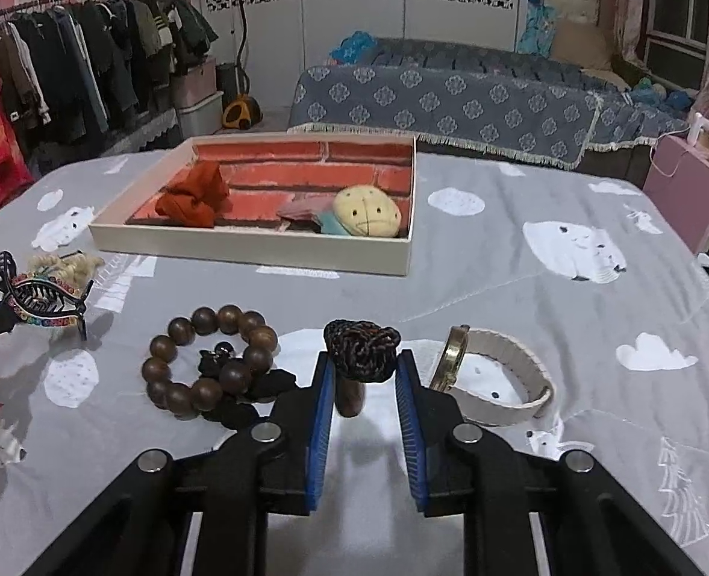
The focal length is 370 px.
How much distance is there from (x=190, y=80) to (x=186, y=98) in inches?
6.02

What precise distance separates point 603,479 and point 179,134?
300.2cm

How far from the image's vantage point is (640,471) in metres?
0.151

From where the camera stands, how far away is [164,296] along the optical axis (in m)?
0.285

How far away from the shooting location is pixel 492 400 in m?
0.179

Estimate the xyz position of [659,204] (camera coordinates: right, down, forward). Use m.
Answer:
(1.400, -0.364, 1.249)

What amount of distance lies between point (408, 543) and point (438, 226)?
275 millimetres

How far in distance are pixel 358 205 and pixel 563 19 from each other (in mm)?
3607

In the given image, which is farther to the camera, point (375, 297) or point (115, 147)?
point (115, 147)

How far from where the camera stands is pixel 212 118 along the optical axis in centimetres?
275.6

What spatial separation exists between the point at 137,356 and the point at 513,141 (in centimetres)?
153.9

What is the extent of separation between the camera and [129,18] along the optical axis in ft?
4.585

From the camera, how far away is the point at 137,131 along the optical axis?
1.883 m

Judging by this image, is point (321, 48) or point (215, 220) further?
point (321, 48)

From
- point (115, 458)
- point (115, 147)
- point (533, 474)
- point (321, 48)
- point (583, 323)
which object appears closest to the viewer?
point (533, 474)

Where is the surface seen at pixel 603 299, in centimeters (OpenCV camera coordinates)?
(20.6, 1.1, 25.9)

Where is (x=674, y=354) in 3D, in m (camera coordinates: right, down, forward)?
(0.249, 0.056, 0.207)

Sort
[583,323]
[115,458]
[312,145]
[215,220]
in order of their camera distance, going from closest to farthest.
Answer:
[115,458] < [583,323] < [215,220] < [312,145]

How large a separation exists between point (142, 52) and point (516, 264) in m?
2.272

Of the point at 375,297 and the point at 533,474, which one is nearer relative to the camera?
the point at 533,474

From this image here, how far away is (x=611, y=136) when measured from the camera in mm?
1249

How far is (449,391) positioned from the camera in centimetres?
18.8

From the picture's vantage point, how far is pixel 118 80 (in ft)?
4.559
